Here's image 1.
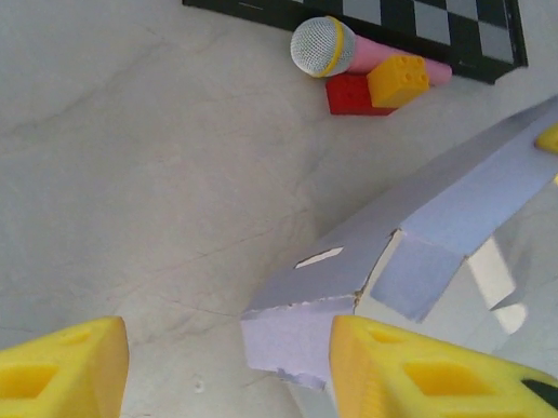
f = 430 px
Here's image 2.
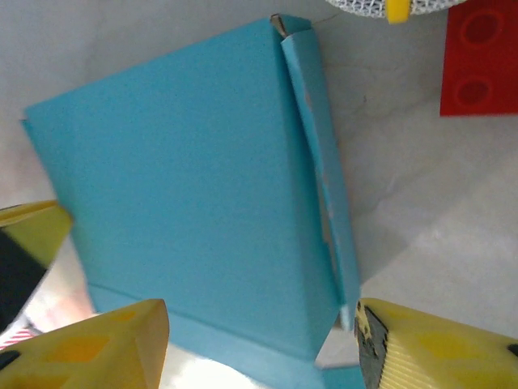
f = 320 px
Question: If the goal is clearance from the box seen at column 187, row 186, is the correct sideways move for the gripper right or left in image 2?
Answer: right

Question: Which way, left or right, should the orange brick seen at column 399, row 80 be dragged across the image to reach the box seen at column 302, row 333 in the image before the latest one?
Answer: left

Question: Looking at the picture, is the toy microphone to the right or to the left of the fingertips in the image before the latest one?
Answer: right

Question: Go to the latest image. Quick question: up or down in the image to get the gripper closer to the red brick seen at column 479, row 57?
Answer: up

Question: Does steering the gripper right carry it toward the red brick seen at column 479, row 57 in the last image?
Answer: Yes

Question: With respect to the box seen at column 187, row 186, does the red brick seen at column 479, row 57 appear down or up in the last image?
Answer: up

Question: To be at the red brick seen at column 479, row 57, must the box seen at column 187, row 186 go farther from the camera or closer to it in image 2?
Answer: closer

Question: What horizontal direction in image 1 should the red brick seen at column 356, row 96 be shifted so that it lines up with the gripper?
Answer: left

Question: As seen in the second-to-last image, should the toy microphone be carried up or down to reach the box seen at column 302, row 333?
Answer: down

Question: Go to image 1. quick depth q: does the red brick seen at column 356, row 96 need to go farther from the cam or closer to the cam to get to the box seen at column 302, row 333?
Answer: closer

